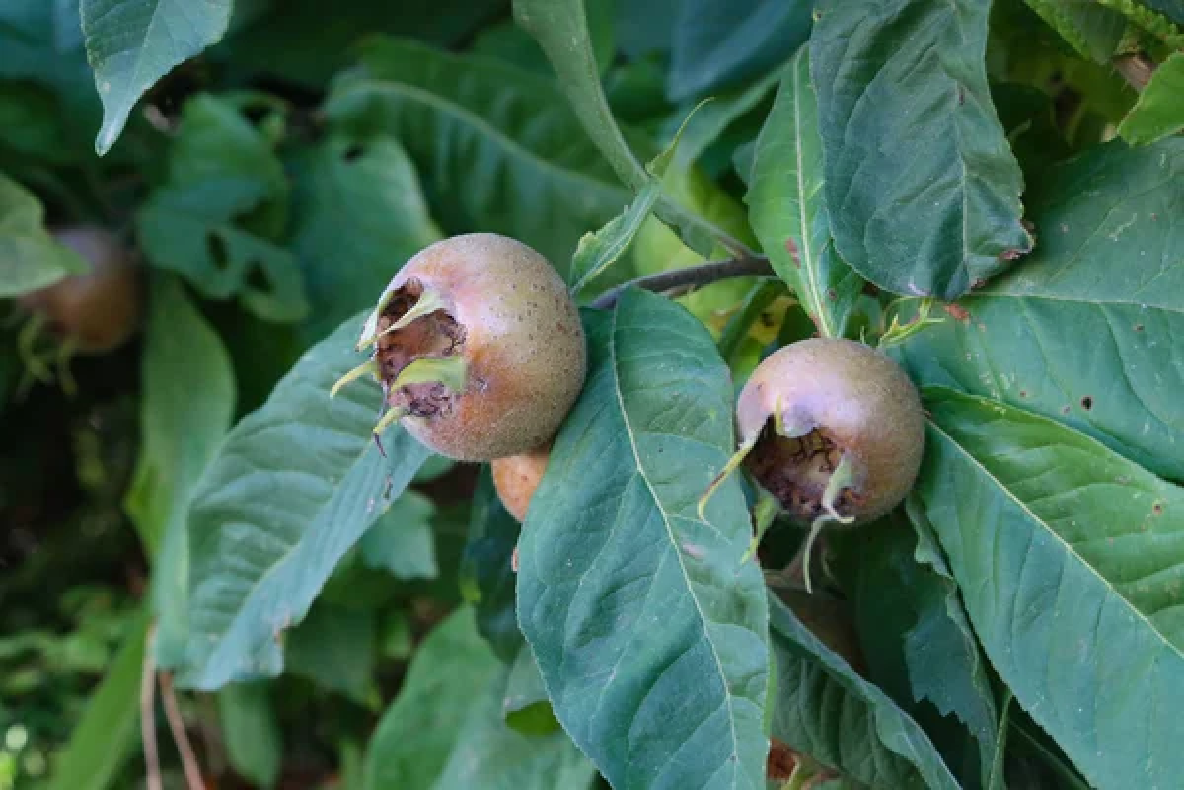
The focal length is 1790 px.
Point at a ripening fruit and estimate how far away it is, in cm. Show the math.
Location: (476, 348)
Endpoints: (446, 239), (506, 455)
Span in pixels = √((506 − 446)² + (455 − 239)²) = 224 px
Real span ≈ 3.6 cm
Depth = focal length × real span ÷ span in pixels = 1790 × 3.6 ÷ 224 = 28.8 cm
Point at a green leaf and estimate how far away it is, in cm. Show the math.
Location: (176, 445)
Endpoints: (164, 666), (184, 291)
Span in pixels = √((184 − 164)² + (666 − 291)²) = 376 px
Real span ≈ 10.8 cm
Depth = focal length × real span ÷ span in pixels = 1790 × 10.8 ÷ 376 = 51.4 cm
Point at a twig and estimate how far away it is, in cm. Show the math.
Location: (689, 277)
Endpoints: (592, 303), (768, 261)
Span in pixels = √((768 − 592)² + (303 − 261)²) = 181 px
Real span ≈ 3.3 cm
Depth = focal length × real span ÷ span in pixels = 1790 × 3.3 ÷ 181 = 32.6 cm
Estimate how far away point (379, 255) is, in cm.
49.3
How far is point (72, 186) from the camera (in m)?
0.544
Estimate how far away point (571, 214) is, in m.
0.485
